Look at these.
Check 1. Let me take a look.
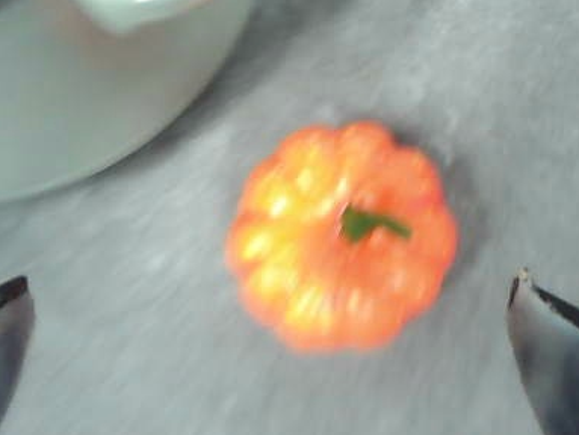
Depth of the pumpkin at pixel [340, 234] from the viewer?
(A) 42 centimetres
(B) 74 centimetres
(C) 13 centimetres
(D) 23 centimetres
D
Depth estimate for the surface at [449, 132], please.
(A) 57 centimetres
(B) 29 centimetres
B
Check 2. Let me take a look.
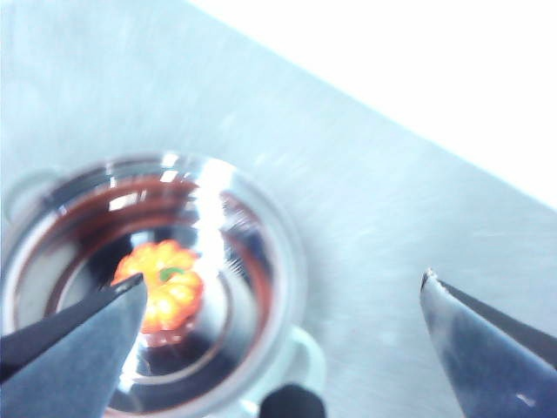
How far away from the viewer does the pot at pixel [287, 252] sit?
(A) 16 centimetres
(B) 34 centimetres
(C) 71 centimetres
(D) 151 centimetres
B
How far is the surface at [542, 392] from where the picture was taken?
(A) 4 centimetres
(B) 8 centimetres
B
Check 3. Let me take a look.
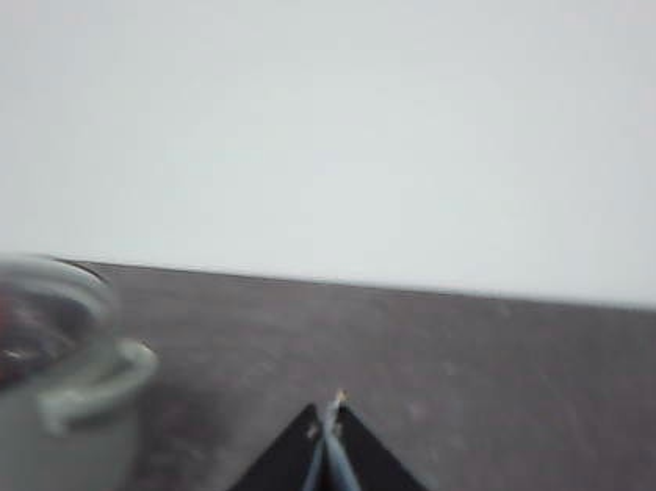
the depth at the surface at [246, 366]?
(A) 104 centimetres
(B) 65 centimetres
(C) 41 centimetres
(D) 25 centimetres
B
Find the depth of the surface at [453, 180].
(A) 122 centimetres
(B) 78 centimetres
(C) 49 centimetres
B
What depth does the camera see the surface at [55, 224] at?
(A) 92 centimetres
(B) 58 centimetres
A
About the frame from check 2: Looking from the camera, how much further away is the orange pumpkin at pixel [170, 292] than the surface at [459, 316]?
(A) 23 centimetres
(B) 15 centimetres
A
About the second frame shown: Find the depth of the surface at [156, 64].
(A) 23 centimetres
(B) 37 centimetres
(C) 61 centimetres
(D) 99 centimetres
C
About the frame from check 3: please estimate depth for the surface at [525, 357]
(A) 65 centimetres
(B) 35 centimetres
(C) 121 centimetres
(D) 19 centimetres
A
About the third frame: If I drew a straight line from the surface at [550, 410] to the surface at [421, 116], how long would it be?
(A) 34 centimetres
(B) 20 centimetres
A
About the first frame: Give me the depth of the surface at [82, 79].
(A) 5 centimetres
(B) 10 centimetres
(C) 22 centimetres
C
